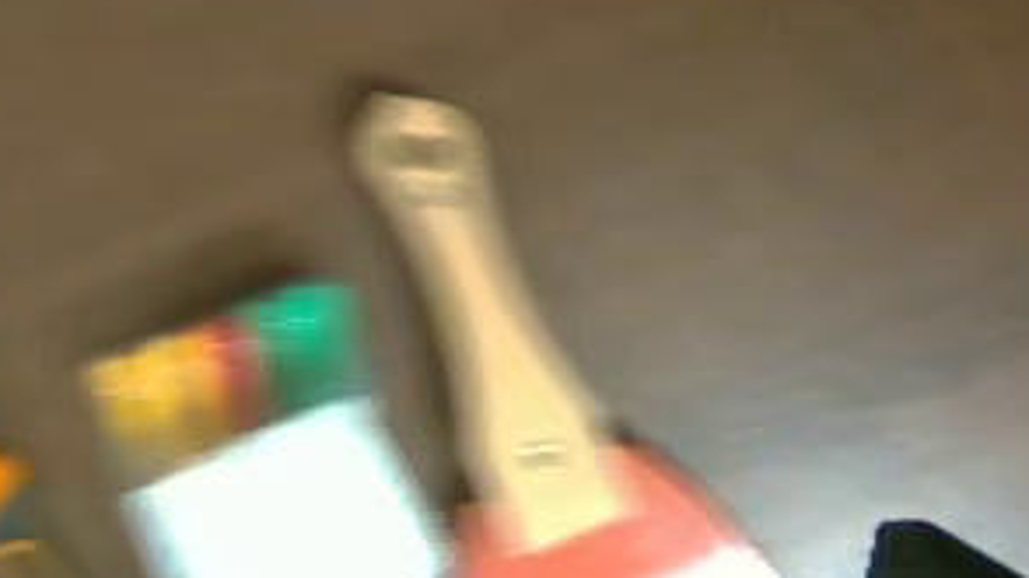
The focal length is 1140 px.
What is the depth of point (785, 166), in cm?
33.0
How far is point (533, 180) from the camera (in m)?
0.326
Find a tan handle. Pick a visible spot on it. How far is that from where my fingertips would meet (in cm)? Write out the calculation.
Where the fingertips would meet: at (358, 574), depth ≈ 9.5 cm
Tan handle: at (530, 422), depth ≈ 30.7 cm
Ahead = object depth − fingertip depth = 30.7 − 9.5 = 21.2 cm
Right of the fingertips ≈ 4.6 cm
Down from the fingertips ≈ 3.7 cm
Distance = √(ahead² + right² + down²) = √(21.2² + 4.6² + 3.7²) = 22.0 cm
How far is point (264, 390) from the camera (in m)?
0.317
